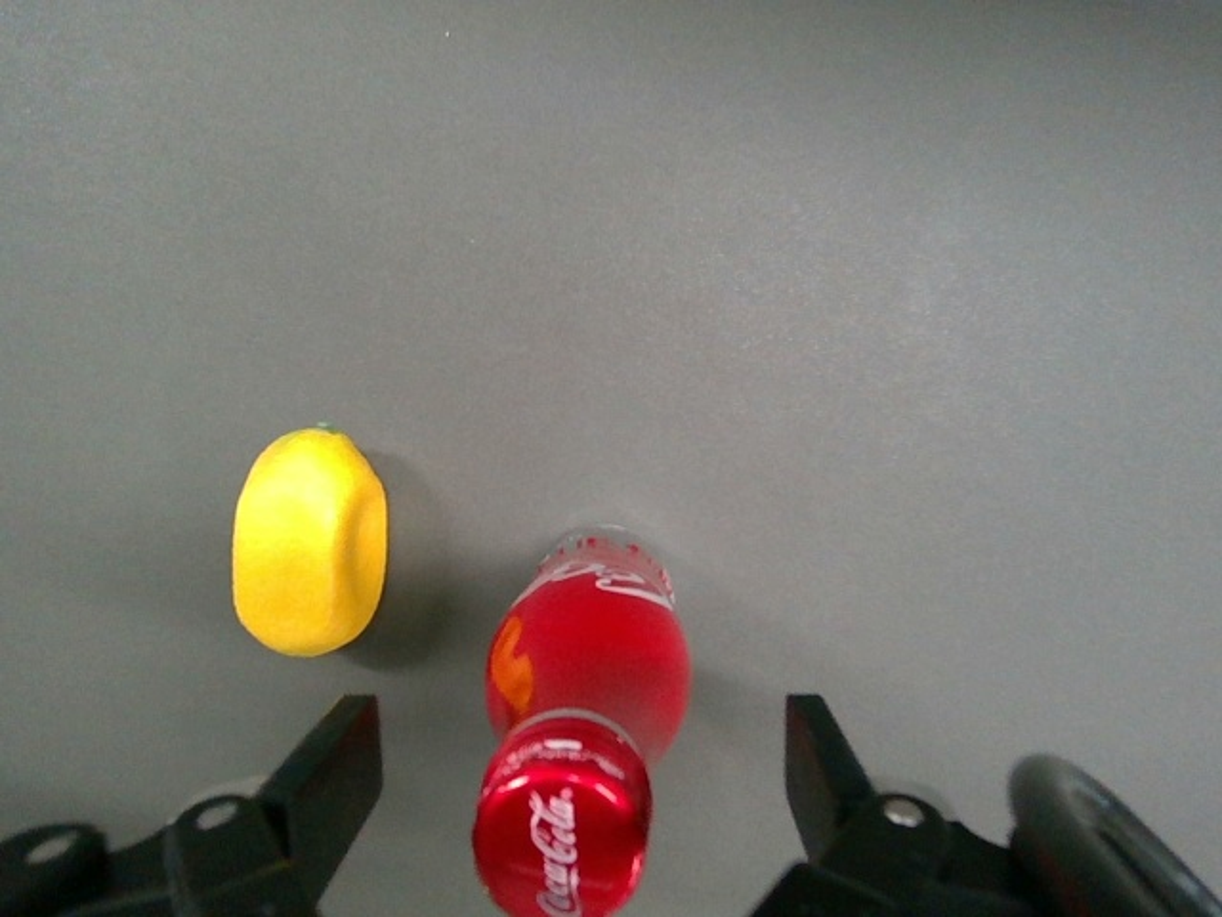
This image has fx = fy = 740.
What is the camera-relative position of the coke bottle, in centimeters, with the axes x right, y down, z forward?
(-0.7, 4.0, 14.8)

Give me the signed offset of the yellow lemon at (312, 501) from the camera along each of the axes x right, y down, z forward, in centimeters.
(-10.0, 1.4, 23.7)

